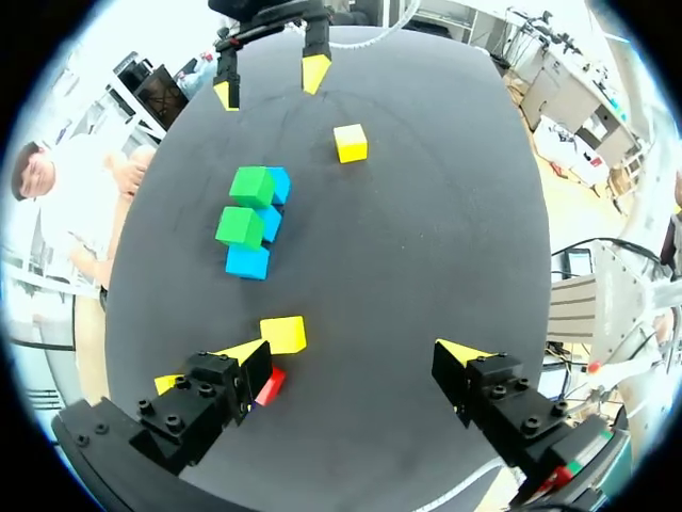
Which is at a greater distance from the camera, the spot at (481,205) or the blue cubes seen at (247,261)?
the spot at (481,205)
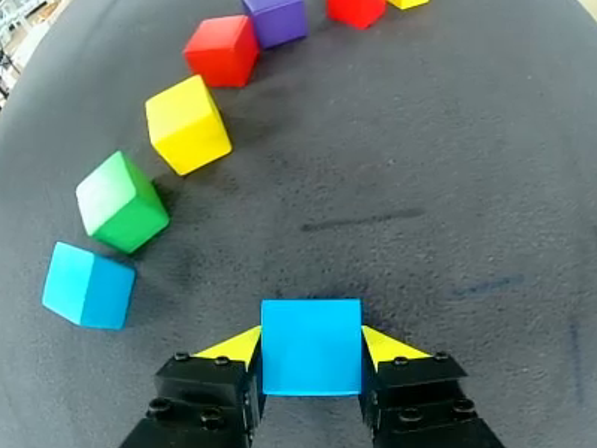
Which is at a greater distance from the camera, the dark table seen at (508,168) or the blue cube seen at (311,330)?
the dark table
